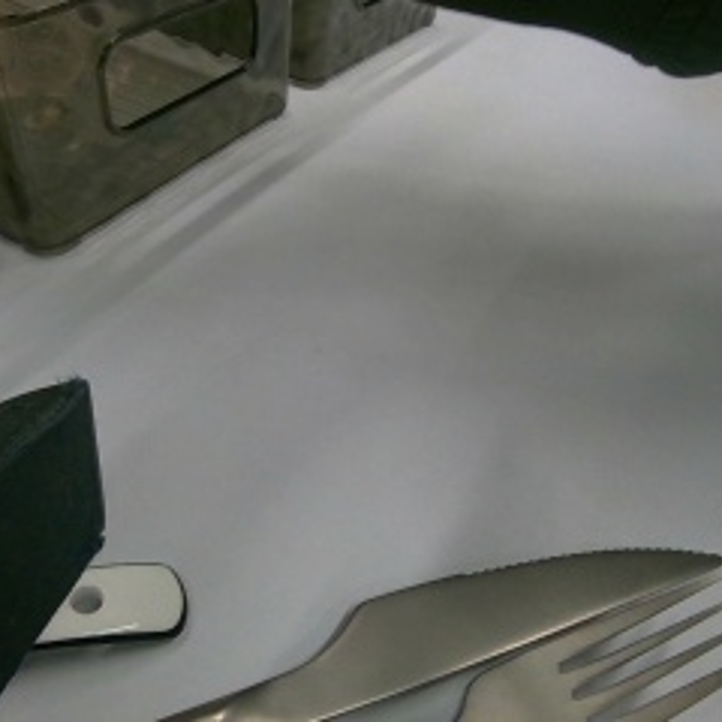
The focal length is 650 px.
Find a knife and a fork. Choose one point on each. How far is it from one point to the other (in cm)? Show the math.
Knife: pixel (431, 630), depth: about 14.6 cm
Fork: pixel (546, 684), depth: about 14.1 cm
Gap across the image: about 2.6 cm
Depth gap = 14.6 - 14.1 = 0.5 cm
Total distance = sqrt(gap across the image^2 + depth gap^2) = sqrt(2.6^2 + 0.5^2) = 2.6 cm
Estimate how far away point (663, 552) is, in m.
0.166
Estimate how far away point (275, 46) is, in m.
0.279
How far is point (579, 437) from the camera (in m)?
0.194
